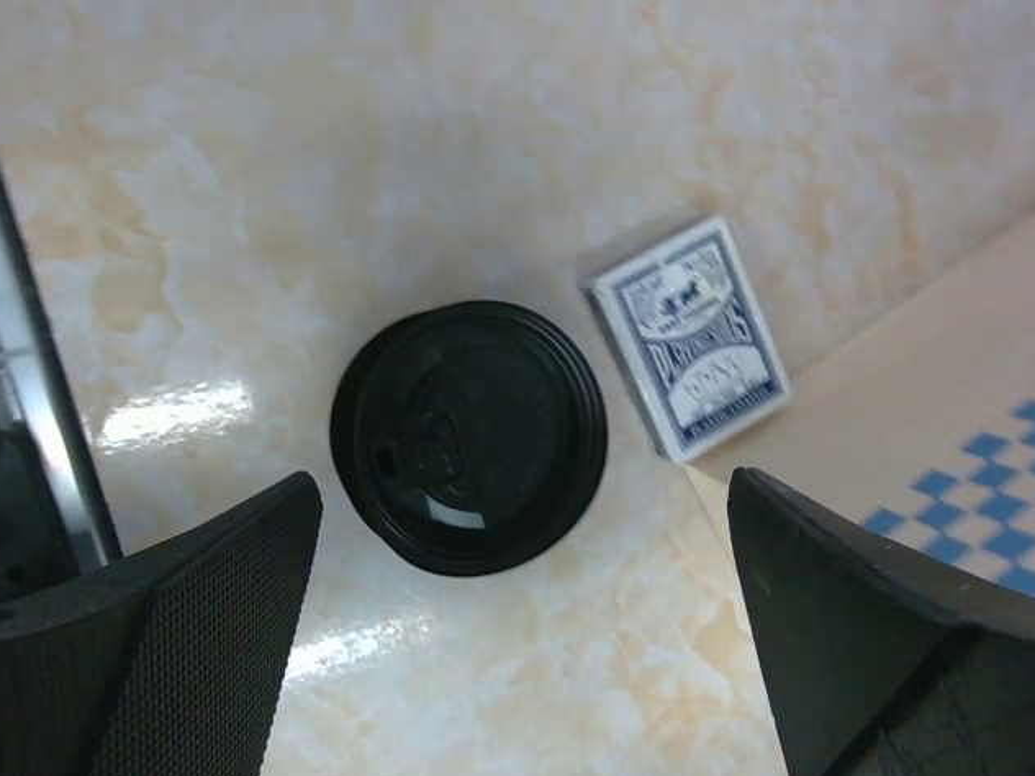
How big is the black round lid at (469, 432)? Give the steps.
True size ≈ 9.6 cm
Endpoints: (411, 316), (532, 557)
Size in the image = √((532 − 411)² + (557 − 316)²) = 270 px
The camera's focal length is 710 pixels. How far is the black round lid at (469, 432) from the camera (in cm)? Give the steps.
Depth = focal length × true size ÷ size in the image = 710 × 9.6 ÷ 270 = 25.2 cm
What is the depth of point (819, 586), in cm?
10.2
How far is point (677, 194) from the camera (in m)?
0.31
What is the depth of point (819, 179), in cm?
33.1
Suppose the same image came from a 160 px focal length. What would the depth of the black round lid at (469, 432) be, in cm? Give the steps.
Depth = focal length × true size ÷ size in the image = 160 × 9.6 ÷ 270 = 5.7 cm
